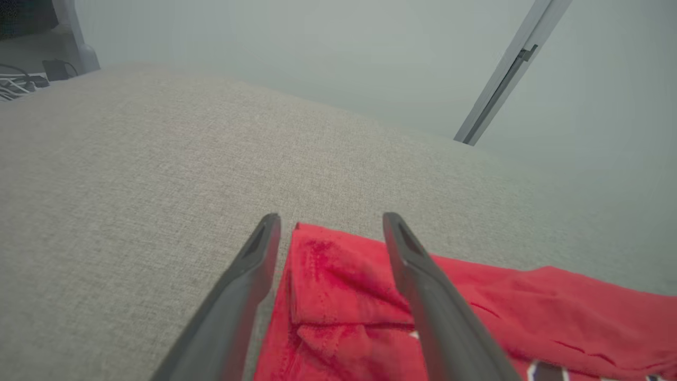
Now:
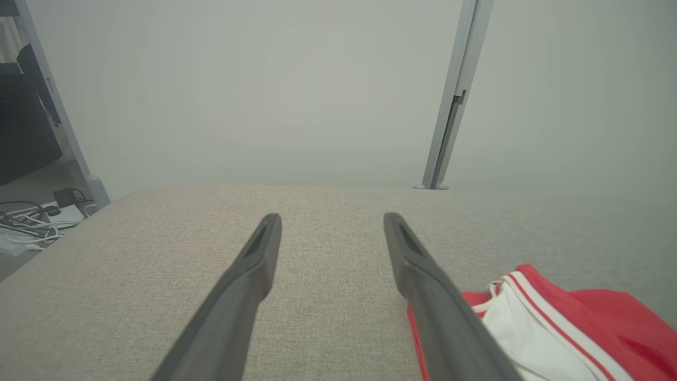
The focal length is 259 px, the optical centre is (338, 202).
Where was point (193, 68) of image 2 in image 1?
out of view
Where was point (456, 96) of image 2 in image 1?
[523, 50]
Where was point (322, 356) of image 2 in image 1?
hidden
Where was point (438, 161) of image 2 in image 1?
[476, 123]
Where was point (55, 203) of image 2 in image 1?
[44, 74]
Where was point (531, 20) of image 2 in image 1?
out of view
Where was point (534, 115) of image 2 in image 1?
[597, 97]
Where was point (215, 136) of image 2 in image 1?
[234, 27]
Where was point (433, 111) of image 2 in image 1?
[493, 61]
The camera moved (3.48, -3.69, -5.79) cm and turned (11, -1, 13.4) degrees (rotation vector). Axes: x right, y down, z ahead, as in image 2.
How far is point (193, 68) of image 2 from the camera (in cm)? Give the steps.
In image 1: out of view, so can't triangulate
Depth ≈ 59.1 cm
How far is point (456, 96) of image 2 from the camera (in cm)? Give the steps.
In image 1: (523, 50)
Lens distortion: too large to triangulate
Depth ≈ 66.1 cm
